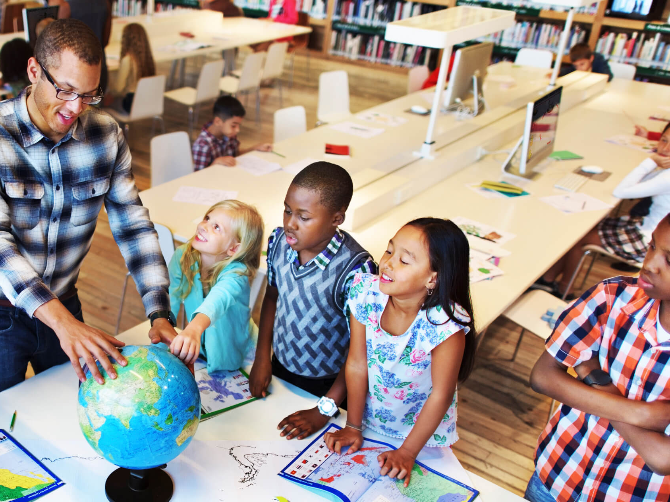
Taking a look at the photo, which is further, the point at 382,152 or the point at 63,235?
the point at 382,152

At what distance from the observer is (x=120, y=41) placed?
605cm

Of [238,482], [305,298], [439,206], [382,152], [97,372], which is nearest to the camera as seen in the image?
[97,372]

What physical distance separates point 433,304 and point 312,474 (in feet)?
1.76

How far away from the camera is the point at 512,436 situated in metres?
2.79

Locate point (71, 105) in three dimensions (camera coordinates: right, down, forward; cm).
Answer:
(-64, -35, 146)

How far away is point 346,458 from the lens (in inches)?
64.3

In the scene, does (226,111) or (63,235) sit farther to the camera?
(226,111)

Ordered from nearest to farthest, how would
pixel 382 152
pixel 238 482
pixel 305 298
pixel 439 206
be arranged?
pixel 238 482 → pixel 305 298 → pixel 439 206 → pixel 382 152

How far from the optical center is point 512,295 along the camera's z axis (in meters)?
2.54

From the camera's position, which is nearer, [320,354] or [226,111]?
[320,354]

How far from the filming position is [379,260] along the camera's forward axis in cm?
268

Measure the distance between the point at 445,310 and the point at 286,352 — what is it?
0.65 meters

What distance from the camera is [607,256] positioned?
184 inches

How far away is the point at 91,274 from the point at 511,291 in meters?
2.50

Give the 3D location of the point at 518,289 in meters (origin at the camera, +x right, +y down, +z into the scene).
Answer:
(0.78, 0.16, 2.58)

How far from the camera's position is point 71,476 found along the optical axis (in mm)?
1467

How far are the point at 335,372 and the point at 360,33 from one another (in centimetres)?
772

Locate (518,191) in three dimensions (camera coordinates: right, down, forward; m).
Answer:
(1.07, -0.35, 3.56)

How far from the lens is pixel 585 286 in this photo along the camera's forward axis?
13.5 ft

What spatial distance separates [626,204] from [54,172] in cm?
498

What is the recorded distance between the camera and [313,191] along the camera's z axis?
6.01ft

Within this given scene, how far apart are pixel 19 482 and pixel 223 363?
2.20 feet
